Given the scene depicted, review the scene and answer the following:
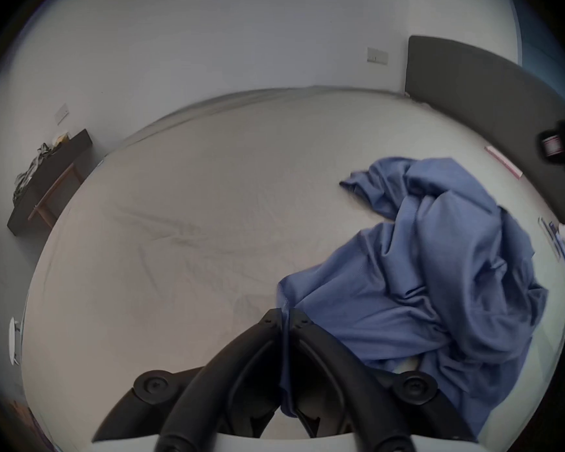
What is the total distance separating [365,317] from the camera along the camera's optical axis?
0.127m

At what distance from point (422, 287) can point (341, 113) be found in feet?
1.816

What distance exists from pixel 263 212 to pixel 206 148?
0.283 m

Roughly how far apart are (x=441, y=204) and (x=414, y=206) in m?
0.032

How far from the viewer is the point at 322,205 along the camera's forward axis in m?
0.229

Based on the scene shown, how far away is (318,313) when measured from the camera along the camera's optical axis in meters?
0.134

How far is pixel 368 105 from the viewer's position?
1.900 ft

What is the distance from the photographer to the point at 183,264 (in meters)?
0.190

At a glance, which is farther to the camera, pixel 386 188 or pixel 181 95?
pixel 181 95

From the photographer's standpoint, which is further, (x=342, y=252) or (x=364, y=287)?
(x=342, y=252)

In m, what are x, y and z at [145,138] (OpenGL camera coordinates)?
(-0.634, 0.411, -0.643)

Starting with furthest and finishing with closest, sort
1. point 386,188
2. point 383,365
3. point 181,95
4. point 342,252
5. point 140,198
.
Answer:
point 181,95 > point 140,198 > point 386,188 > point 342,252 > point 383,365

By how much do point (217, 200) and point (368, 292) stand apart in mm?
224

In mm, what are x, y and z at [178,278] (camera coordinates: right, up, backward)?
(-115, -57, -178)

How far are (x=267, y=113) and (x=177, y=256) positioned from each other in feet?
1.743

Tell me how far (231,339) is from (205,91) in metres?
1.179

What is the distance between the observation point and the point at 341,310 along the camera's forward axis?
5.28 inches

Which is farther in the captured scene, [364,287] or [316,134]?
[316,134]

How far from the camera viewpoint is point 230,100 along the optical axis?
0.767 m

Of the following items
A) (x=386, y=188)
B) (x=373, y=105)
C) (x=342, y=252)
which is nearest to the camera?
(x=342, y=252)

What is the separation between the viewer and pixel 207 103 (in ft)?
2.658

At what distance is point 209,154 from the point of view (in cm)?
36.8

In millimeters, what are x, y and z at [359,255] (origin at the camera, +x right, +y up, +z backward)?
(71, -27, -162)
